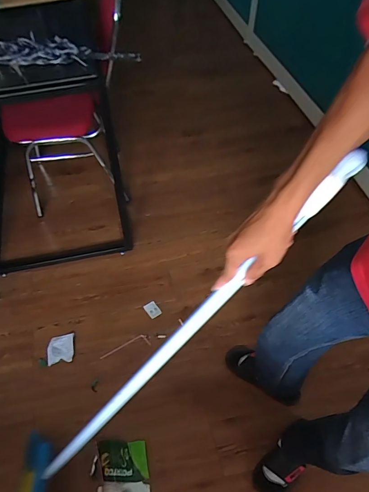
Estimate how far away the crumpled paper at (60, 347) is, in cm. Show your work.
Edge pixels: (67, 333), (67, 363)
True size: about 11.7 cm
Size in the image = 363 - 333 = 30 px
Focal length: about 360 px
Depth = focal length * true size / size in the image = 360 * 11.7 / 30 = 140.4 cm
